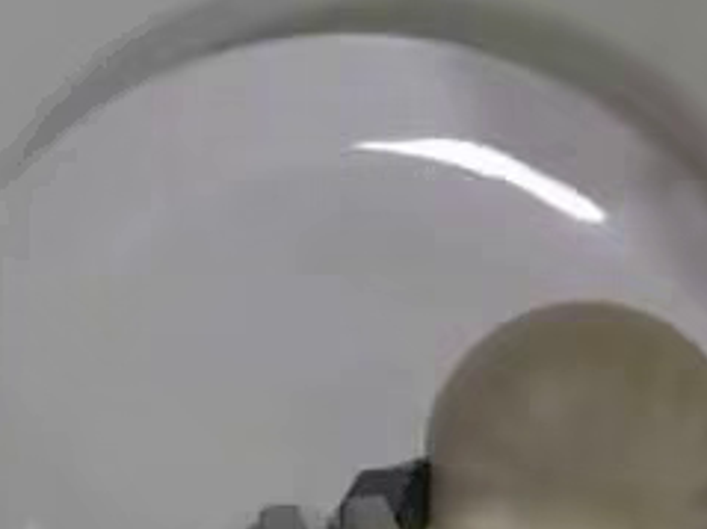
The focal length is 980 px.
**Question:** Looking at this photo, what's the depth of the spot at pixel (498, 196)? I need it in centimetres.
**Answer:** 34.8 centimetres

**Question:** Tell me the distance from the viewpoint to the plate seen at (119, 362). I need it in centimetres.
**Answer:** 36.9 centimetres

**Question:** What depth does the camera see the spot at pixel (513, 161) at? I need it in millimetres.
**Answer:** 343 millimetres

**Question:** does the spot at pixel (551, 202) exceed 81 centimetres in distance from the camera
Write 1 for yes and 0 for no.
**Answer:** 0

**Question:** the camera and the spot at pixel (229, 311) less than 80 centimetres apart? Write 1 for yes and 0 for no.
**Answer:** 1

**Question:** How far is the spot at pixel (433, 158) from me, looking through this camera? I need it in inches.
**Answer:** 13.7 inches

